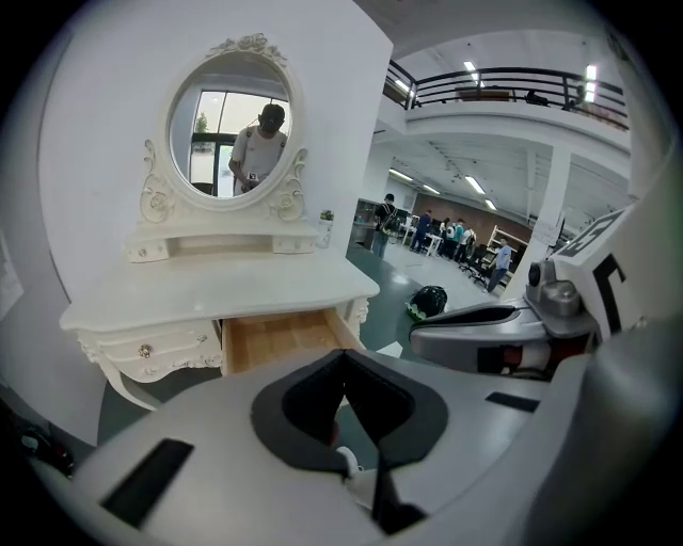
| point column 303, row 212 camera range | 687 millimetres |
| which farther point column 387, row 164 vs point column 466, row 369 | Point column 387, row 164 |
| farther from lens, point column 451, row 316 or point column 384, row 135 | Point column 384, row 135 |
| camera depth of point column 366, row 212 | 4079 millimetres |
| point column 242, row 346 distance to camera | 372 millimetres |
| distance point column 451, row 316 to point column 387, row 164 | 4876 millimetres |
